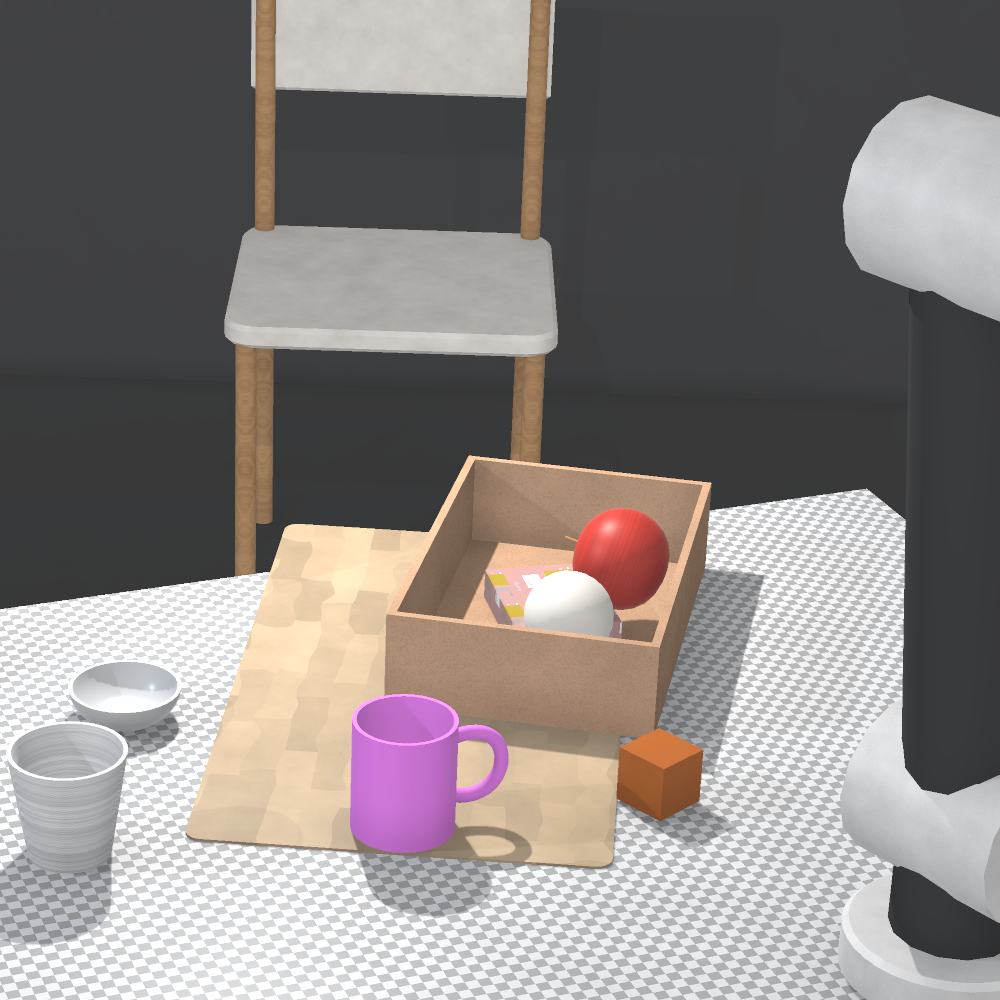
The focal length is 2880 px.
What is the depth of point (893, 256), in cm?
157.8
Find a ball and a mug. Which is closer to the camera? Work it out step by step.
Ball: at (570, 605), depth ≈ 210.5 cm
Mug: at (412, 772), depth ≈ 190.2 cm
Comparison: 190.2 < 210.5
Closer: mug
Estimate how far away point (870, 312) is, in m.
4.76
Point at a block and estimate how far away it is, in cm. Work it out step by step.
Pixel: (659, 774)
Opposite edges: (656, 818), (662, 730)
Size in pixels = √((662 - 656)² + (818 - 730)²) = 88 px
Physical size ≈ 6.4 cm
Distance = focal length · physical size / size in pixels = 2880 · 6.4 / 88 = 209.5 cm
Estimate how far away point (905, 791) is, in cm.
174.5
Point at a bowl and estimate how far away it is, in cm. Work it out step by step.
Pixel: (125, 693)
Opposite edges: (70, 696), (178, 696)
Size in pixels = 178 - 70 = 108 px
Physical size ≈ 7.7 cm
Distance = focal length · physical size / size in pixels = 2880 · 7.7 / 108 = 205.3 cm
